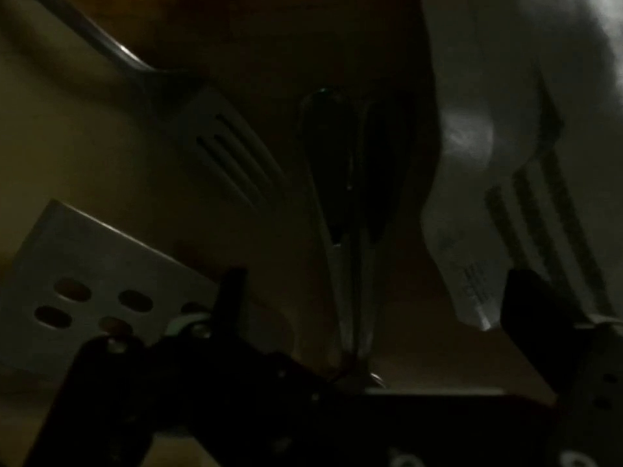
[INFO] the striped towel at <580, 169> camera depth (centimetres): 15.6
[INFO] depth to the surface at <47, 231> (centimetres): 18.0
[INFO] range to the slotted metal blade at <93, 272> (centimetres): 19.5
[INFO] the fork at <217, 130> observed depth (centimetres): 18.6
[INFO] viewer distance to the surface at <519, 366> (centimetres): 24.5
